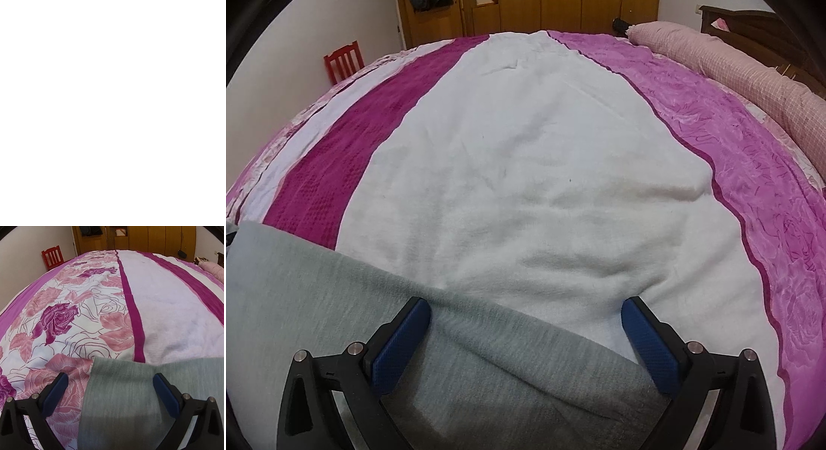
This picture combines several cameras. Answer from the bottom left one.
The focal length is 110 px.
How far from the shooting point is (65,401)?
3.31 inches

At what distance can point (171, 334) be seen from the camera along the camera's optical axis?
12.7cm

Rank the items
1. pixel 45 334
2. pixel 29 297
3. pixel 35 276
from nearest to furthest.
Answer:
pixel 45 334
pixel 29 297
pixel 35 276

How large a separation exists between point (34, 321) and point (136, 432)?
9.04 inches

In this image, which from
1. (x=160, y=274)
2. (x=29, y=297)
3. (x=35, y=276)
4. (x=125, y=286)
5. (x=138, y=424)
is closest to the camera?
(x=138, y=424)

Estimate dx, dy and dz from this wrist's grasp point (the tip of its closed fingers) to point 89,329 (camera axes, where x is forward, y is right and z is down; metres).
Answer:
(0.005, -0.025, -0.054)

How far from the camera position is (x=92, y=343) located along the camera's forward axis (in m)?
0.120

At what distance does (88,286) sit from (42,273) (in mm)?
1889

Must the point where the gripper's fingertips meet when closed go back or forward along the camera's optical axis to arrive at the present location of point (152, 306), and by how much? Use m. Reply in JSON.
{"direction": "forward", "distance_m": 0.036}

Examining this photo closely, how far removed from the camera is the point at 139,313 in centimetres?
15.2

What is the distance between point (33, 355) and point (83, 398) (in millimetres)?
89

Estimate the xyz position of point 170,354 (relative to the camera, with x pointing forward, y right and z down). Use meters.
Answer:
(0.111, 0.070, 0.018)

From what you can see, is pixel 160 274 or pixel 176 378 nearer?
pixel 176 378

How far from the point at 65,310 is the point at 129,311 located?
0.107m

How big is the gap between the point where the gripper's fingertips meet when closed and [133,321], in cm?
7.2

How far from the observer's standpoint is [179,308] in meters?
0.163

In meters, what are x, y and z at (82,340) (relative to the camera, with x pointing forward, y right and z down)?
(0.122, -0.035, 0.003)

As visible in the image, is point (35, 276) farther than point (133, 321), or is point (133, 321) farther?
point (35, 276)

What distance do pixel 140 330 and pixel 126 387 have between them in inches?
2.81

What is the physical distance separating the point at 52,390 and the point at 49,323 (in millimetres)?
112

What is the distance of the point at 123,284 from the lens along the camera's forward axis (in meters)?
0.215

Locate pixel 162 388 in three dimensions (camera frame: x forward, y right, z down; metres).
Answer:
(0.078, 0.045, 0.043)

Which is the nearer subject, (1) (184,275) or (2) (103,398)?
(2) (103,398)

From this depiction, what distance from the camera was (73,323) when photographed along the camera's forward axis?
0.139m

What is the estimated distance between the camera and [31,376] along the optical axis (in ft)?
0.310

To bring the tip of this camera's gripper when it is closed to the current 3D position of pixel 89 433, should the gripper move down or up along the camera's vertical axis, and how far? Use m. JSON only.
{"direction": "down", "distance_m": 0.045}

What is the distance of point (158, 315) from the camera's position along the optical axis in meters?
0.149
